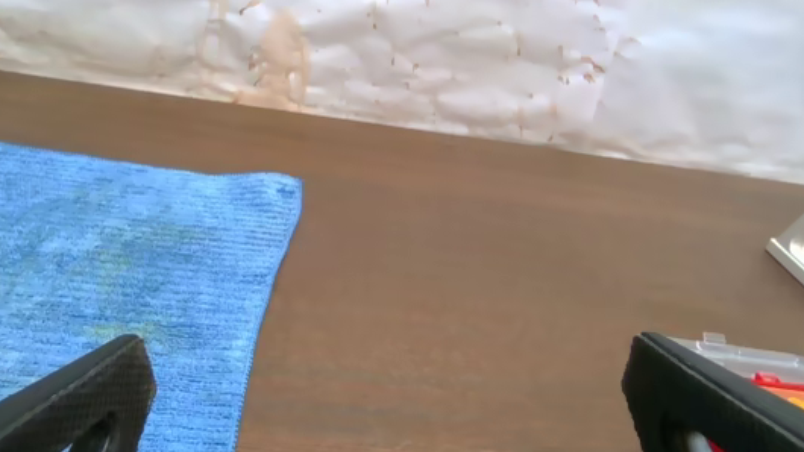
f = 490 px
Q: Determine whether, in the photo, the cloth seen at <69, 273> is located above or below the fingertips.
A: Above
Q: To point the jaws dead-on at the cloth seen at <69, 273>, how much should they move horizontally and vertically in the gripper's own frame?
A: Left by 0.217m, then down by 0.124m
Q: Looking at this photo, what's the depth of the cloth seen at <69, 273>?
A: 0.325m
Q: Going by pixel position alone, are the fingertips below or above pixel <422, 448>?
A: Above
